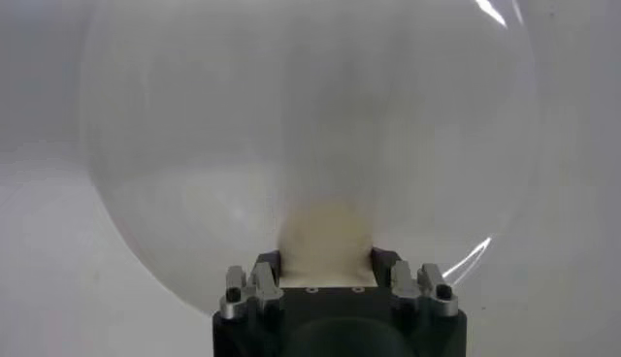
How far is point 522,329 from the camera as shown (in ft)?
0.981

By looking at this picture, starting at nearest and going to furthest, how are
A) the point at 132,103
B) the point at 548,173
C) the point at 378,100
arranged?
the point at 132,103, the point at 378,100, the point at 548,173

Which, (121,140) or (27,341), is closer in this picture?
(121,140)

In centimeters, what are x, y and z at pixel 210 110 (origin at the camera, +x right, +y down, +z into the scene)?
(-7.1, -5.1, 22.0)

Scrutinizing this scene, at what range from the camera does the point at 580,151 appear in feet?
0.886

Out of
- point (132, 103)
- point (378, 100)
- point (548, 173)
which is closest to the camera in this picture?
point (132, 103)

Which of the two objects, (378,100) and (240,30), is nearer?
(240,30)

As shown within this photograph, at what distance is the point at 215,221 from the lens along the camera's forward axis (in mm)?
237

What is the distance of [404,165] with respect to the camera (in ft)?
0.801

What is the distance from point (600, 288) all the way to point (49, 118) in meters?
0.484

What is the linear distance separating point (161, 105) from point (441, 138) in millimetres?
203

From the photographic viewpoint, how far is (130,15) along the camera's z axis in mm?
194

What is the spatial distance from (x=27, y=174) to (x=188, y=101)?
123mm

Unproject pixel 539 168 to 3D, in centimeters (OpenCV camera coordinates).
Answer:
(19.0, -1.3, 26.5)

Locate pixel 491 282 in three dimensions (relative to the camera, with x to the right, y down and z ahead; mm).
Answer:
(158, 87, 281)

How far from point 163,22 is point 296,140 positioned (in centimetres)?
11.3

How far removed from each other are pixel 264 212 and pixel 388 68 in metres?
0.139

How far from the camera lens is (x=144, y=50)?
0.201 m

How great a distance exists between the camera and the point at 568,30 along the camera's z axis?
249 mm

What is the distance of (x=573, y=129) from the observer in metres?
0.265

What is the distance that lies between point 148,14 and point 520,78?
0.853 feet

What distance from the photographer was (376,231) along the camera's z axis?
0.250 metres

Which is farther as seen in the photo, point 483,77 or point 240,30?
point 483,77
